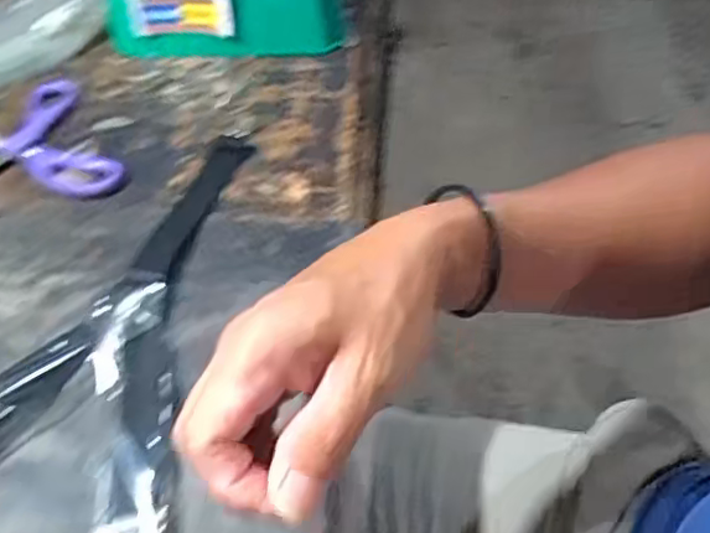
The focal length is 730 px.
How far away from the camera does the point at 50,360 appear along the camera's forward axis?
43.2 centimetres

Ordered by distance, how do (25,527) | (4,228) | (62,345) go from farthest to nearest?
1. (4,228)
2. (62,345)
3. (25,527)

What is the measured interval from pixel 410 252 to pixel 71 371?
23.8 cm

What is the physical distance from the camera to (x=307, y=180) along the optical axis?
531mm

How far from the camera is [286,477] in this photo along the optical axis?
262 millimetres

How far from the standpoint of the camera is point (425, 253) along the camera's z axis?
0.29 metres

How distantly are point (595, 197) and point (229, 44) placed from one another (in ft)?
1.24

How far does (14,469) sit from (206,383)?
18.4 cm

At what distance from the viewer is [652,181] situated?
0.37 m

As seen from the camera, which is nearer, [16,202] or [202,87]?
[16,202]

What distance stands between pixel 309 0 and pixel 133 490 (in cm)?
40.1

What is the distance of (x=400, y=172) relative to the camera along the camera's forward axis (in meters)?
1.68

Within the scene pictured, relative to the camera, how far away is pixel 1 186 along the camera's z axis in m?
0.53

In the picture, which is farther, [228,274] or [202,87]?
[202,87]

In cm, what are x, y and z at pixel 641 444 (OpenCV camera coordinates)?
(19.0, 11.8, 48.8)

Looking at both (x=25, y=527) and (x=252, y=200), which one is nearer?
(x=25, y=527)

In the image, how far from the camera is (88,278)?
1.550 feet

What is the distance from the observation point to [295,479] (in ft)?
0.86

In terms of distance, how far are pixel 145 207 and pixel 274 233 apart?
98mm

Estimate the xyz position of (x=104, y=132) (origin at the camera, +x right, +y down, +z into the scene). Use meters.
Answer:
(-0.194, -0.104, 0.568)

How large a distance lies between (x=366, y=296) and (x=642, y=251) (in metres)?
0.17

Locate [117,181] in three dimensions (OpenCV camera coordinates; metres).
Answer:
(-0.169, -0.061, 0.522)

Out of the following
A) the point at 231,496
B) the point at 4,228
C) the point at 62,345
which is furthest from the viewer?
the point at 4,228
